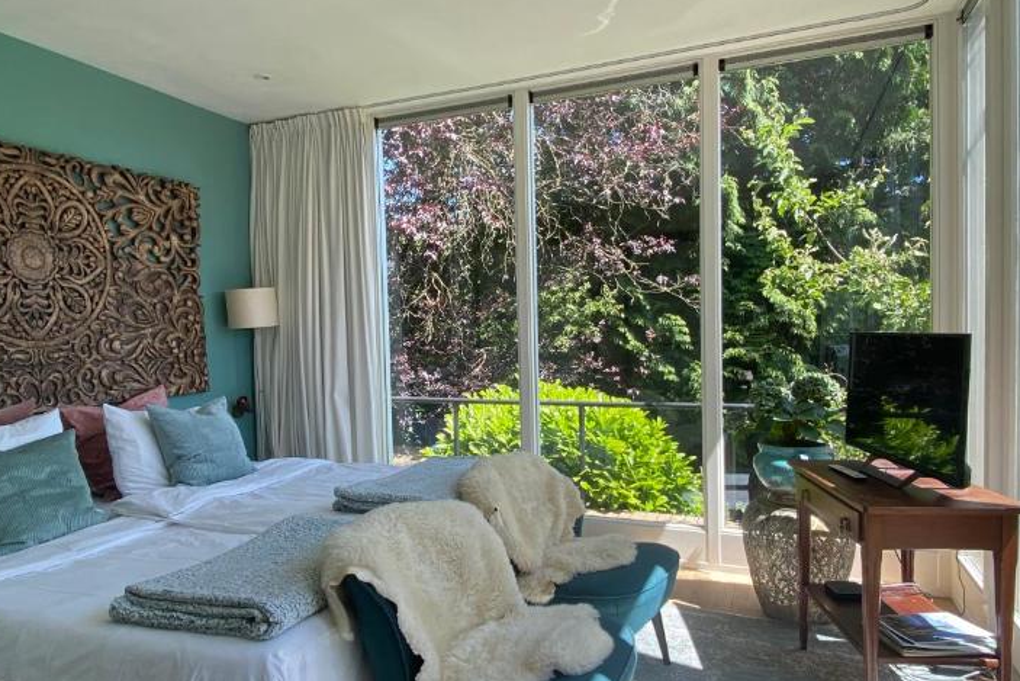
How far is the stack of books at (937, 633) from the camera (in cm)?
219.3
